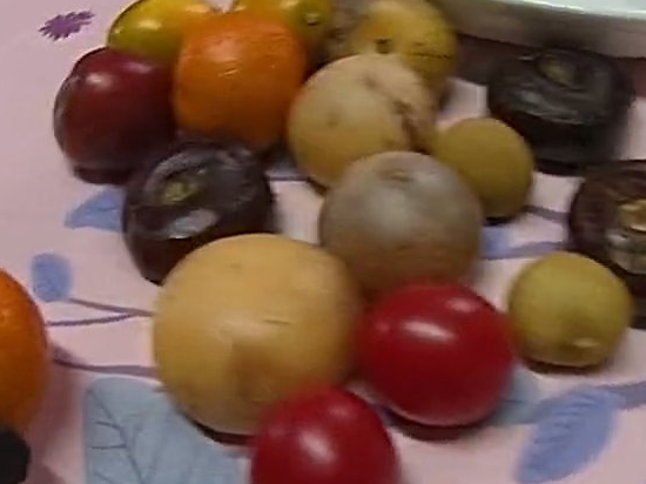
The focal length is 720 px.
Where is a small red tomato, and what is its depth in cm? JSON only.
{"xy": [433, 344], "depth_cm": 13.9}
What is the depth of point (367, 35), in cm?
21.0
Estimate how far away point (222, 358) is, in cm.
14.0
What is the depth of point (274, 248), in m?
0.152
